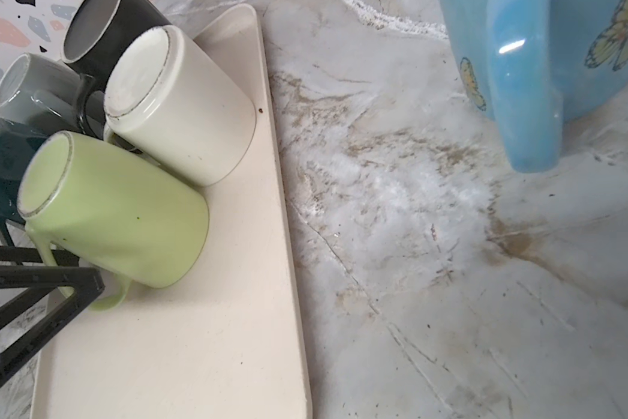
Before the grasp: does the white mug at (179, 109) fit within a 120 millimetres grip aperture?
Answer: yes
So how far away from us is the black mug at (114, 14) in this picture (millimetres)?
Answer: 298 millimetres
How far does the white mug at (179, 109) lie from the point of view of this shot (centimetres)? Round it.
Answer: 27 centimetres
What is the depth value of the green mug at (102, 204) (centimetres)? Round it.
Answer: 27 centimetres
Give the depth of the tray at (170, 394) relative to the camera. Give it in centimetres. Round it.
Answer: 28 centimetres
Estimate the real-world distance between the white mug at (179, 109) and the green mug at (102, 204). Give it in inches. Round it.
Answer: 3 inches
